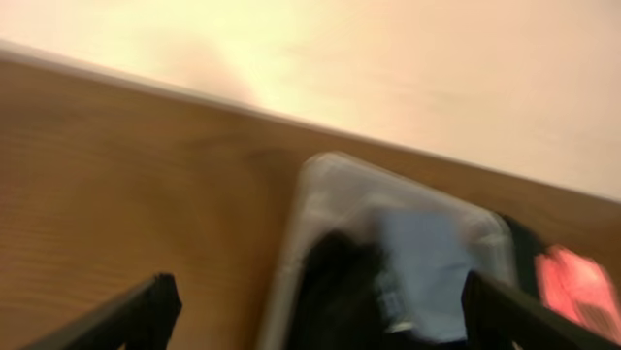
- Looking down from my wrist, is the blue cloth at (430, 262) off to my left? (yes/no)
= No.
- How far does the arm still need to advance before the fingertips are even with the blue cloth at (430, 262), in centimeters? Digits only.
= 23.3
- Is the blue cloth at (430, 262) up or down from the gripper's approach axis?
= down
